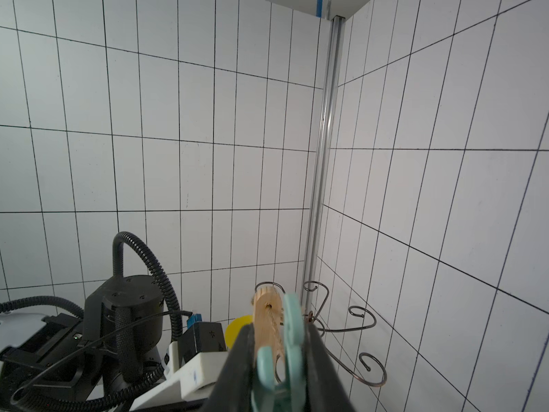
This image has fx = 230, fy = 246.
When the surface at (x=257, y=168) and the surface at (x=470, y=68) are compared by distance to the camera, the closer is the surface at (x=470, y=68).
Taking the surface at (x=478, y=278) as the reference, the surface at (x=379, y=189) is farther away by 7.2 inches.
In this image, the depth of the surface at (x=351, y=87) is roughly 23.3 inches.
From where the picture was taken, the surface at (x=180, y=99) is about 22.3 inches away.
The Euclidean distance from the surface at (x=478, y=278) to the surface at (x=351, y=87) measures 18.9 inches.
